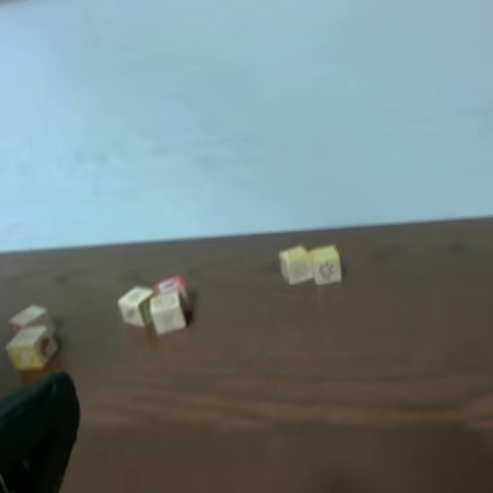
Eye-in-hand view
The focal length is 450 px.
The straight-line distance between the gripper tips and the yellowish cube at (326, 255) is 40 cm.
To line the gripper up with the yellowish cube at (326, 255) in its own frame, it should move 4 cm right and 14 cm down.
